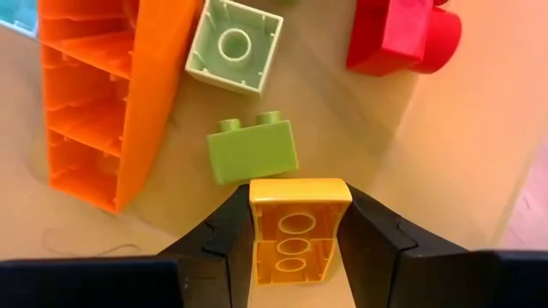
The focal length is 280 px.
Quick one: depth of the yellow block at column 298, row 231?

Depth: 9.7 cm.

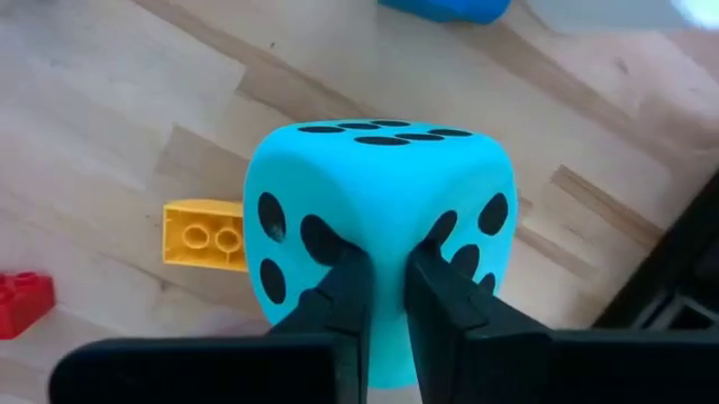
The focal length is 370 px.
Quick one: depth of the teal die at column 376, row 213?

Depth: 9.8 cm.

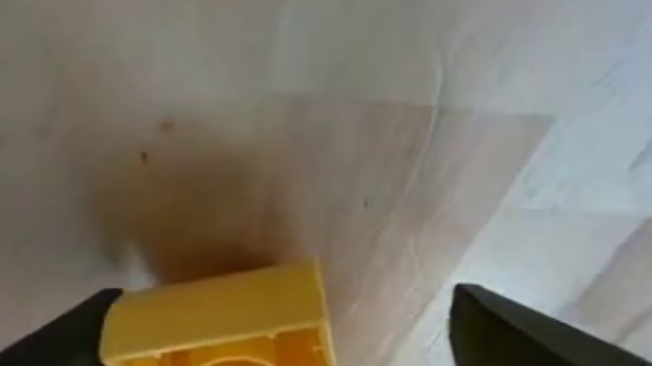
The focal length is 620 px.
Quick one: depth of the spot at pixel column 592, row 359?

Depth: 7.9 cm.

